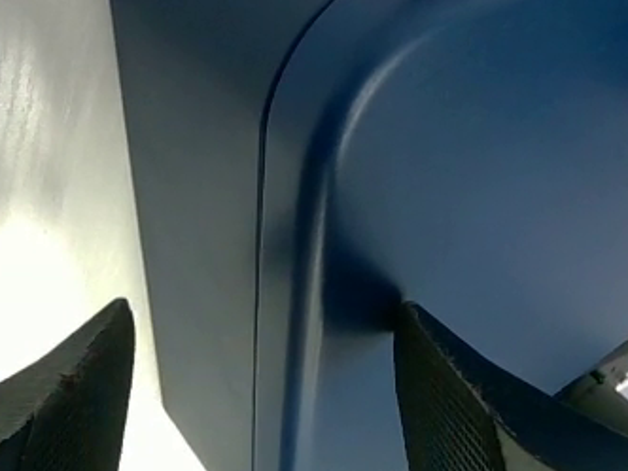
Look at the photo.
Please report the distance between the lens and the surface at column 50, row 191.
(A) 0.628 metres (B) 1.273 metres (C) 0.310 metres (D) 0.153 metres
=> D
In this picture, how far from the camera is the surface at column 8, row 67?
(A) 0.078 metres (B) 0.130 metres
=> B
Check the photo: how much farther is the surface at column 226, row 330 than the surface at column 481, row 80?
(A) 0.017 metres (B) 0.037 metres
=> B
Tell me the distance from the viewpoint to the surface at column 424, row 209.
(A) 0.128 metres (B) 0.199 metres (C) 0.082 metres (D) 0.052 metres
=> A
